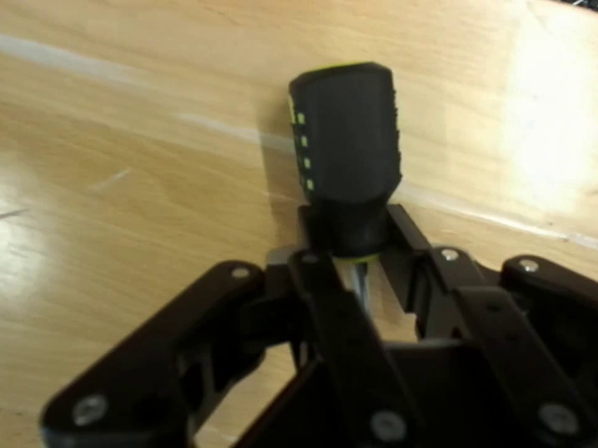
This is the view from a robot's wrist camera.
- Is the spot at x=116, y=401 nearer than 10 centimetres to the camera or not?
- Yep
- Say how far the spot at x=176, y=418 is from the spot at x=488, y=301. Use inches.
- Around 2.6 inches
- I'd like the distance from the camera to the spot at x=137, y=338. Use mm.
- Around 93 millimetres
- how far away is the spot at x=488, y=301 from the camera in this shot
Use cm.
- Around 9.8 centimetres
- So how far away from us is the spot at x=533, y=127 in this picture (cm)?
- Around 16.3 centimetres
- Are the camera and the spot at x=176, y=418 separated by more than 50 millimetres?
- Yep
